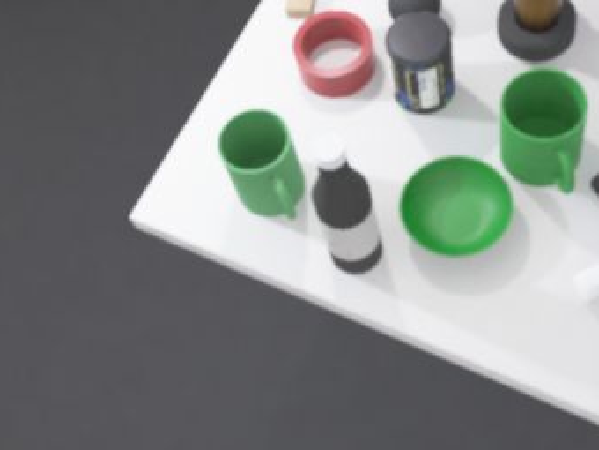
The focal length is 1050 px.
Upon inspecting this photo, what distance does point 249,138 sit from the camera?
1199 millimetres

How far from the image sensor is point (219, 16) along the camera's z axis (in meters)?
2.54

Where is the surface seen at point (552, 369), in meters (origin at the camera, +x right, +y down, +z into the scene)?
(0.258, 0.147, 1.083)

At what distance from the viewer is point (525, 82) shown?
44.78 inches

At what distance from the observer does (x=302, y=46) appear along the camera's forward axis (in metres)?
1.26

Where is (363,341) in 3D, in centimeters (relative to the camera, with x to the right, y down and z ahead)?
(12.9, 23.2, 212.5)

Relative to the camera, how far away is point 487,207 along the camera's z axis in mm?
1167

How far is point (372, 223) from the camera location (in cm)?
108.5

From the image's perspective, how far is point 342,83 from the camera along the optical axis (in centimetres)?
124.0

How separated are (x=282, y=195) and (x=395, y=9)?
291mm

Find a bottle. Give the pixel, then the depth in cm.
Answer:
(344,209), 103.1 cm

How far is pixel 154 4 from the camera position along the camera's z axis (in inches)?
102.05

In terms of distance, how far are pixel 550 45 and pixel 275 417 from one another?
1.10 metres
